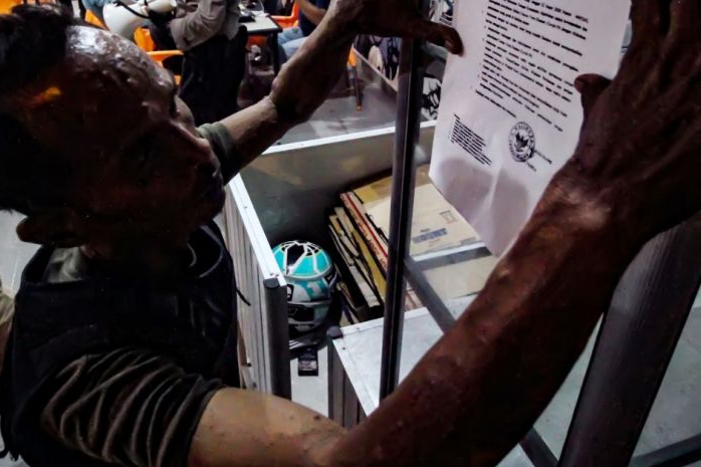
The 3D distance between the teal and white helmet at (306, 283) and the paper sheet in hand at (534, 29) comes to 1073 mm.
